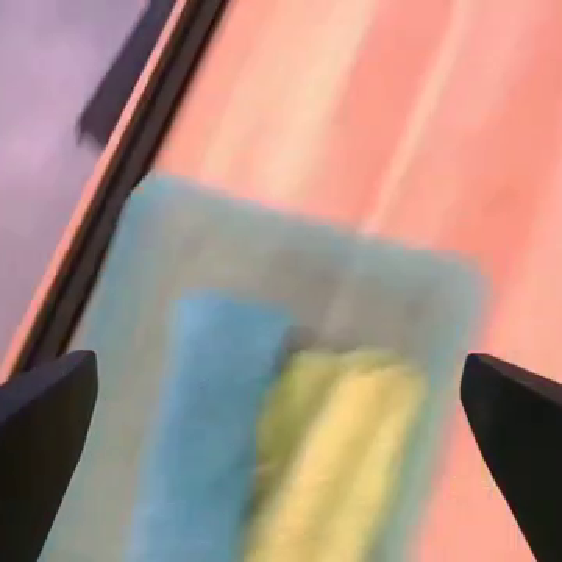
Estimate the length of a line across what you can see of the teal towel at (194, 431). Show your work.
Actual span ≈ 6.0 cm
Endpoints: (157, 424), (255, 443)
Span in the image = √((255 - 157)² + (443 - 424)²) = 100 px
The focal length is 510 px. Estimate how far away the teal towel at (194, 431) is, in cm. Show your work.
Distance = focal length · actual span / span in the image = 510 · 6.0 / 100 = 30.6 cm
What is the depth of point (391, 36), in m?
0.324
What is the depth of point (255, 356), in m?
0.304
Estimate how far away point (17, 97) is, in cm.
127.5
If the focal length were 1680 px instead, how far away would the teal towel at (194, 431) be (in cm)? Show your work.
Distance = focal length · actual span / span in the image = 1680 · 6.0 / 100 = 100.8 cm
